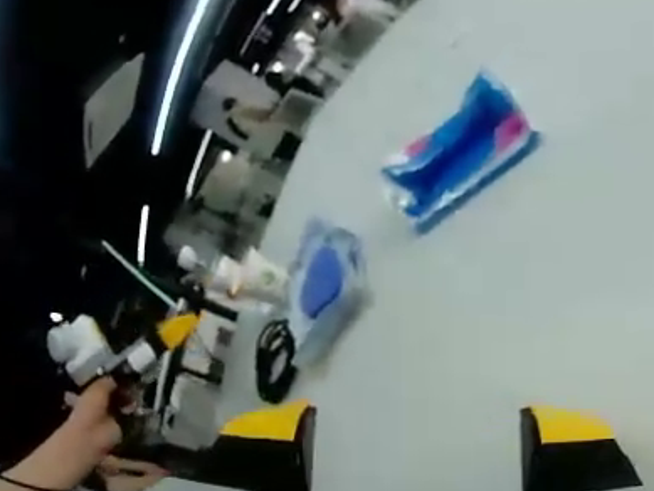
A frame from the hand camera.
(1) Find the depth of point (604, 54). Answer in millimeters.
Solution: ~160 millimeters
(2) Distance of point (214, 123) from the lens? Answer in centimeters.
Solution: ~469.5 centimeters
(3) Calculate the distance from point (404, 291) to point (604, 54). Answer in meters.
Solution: ~0.232 meters
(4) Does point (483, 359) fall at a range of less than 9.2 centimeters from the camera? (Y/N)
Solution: N
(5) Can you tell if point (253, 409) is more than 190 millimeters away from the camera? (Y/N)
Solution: Y
